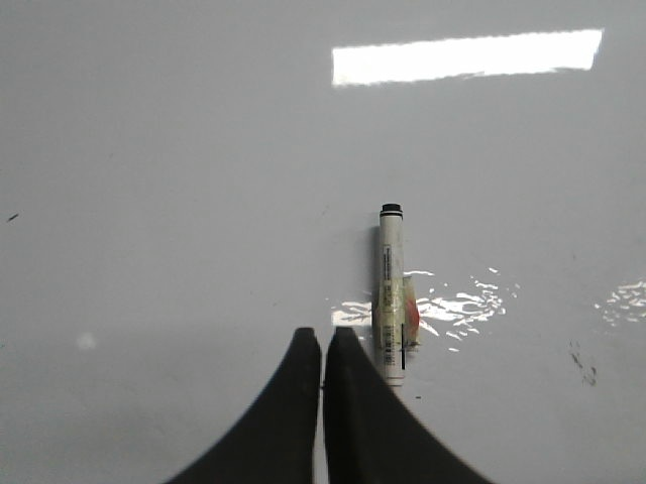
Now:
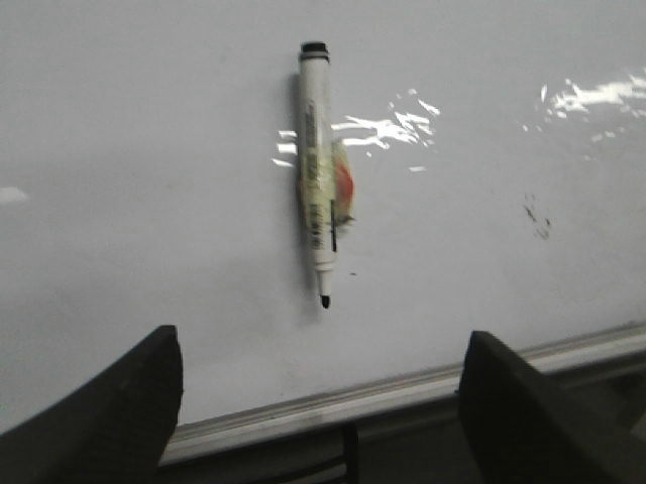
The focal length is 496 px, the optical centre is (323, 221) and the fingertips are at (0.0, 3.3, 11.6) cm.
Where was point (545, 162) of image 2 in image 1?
[586, 316]
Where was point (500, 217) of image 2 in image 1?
[549, 360]
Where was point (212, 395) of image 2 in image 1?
out of view
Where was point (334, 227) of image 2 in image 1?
[403, 348]
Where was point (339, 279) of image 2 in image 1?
[407, 399]
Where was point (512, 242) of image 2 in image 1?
[561, 385]
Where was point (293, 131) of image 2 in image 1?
[372, 270]
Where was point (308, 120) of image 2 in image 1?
[385, 259]
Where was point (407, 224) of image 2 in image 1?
[466, 357]
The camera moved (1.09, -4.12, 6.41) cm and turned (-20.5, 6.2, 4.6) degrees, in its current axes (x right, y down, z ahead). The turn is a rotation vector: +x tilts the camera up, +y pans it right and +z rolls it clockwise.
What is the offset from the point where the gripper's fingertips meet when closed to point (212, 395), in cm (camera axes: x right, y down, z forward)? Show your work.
In image 1: out of view, so can't triangulate
Depth ~ 28.5 cm
Right of the camera = (x - centre x) * depth / focal length = (212 - 323) * 28.5 / 496 = -6.4 cm
Down from the camera = (y - centre y) * depth / focal length = (395 - 221) * 28.5 / 496 = 10.0 cm
From the fingertips = (right, down, depth) - fingertips = (-6.4, 10.0, 28.5) - (0.0, 3.3, 11.6) = (-6.4, 6.7, 16.9) cm
Between the fingers? no
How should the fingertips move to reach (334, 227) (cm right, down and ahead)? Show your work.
In image 1: (403, 348)
Lens distortion: small
Without the rotation = (403, 348) rotated by (20.5, -6.2, -4.6) degrees = (349, 163)
Shift in y = 163 - 227 = -64 px
Pixels from centre = 163 - 221 = -58 px
Depth = (focal length * move down - pixels from centre * move ahead) / shift = (496 * (-4.12) - (-58) * 6.41) / (-64) = (-2043.52 - (-371.78)) / (-64) = -1671.74 / (-64) = 26.1 cm
Right of the camera = (x - centre x) * depth / focal length = (334 - 323) * 26.1 / 496 = 0.6 cm
Down from the camera = (y - centre y) * depth / focal length = (227 - 221) * 26.1 / 496 = 0.3 cm
From the fingertips = (right, down, depth) - fingertips = (0.6, 0.3, 26.1) - (0.0, 3.3, 11.6) = (0.6, -3.0, 14.5) cm
Between the fingers? no
